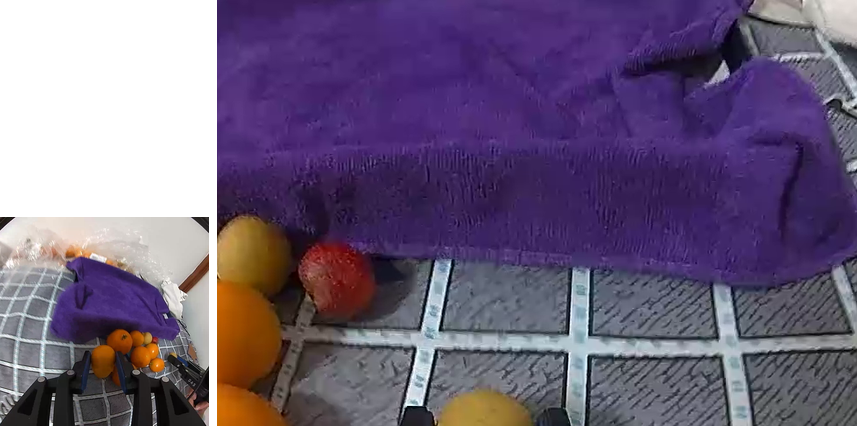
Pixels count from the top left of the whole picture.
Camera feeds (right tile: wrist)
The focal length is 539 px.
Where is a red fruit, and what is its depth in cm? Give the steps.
Location: (339, 279)
Edges: (298, 276), (378, 287)
Span in pixels = sqrt((378 - 298)**2 + (287 - 276)**2) = 81 px
True span ~ 2.4 cm
Depth = focal length * true span / span in pixels = 539 * 2.4 / 81 = 16.0 cm
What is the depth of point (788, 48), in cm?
21.8
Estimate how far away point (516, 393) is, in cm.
14.0
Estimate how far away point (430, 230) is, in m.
0.16
